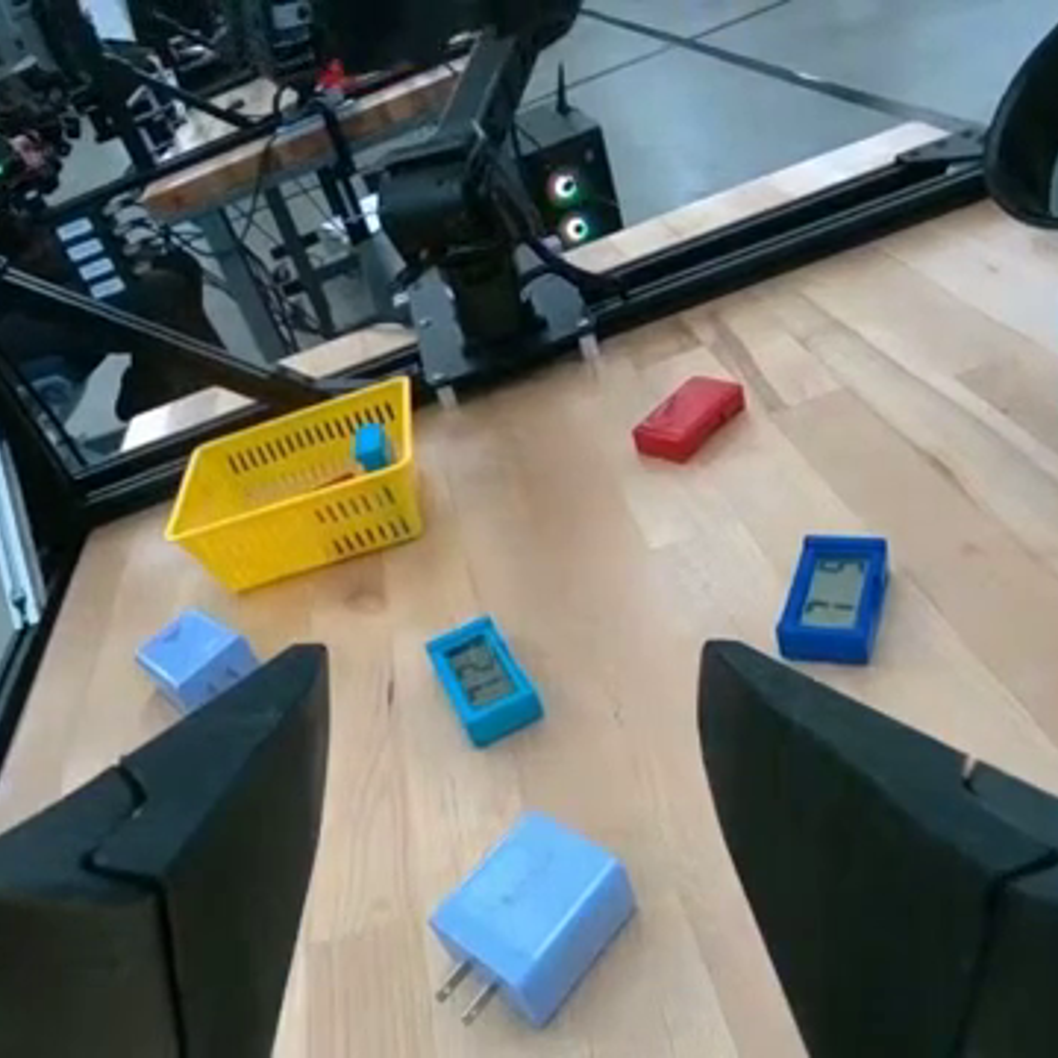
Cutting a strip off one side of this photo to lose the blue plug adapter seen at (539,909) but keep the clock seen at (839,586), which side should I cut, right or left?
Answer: left
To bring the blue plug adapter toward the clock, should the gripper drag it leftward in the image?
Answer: no
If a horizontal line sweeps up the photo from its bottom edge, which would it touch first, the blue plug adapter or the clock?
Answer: the blue plug adapter
